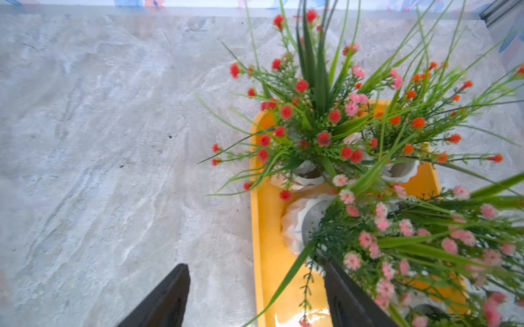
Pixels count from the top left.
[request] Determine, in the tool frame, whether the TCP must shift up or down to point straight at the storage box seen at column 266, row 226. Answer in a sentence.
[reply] In gripper coordinates, pointing straight at the storage box seen at column 266, row 226 requires the gripper to move down.
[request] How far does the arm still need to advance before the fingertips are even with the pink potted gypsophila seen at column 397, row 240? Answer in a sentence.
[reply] Moving straight along its axis, the tool tip reaches the level of the pink potted gypsophila seen at column 397, row 240 after 34 mm.
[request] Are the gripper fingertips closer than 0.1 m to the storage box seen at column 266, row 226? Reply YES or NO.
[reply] NO
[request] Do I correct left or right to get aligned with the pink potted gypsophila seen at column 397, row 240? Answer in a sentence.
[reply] From the hand's current position, the pink potted gypsophila seen at column 397, row 240 is to the right.
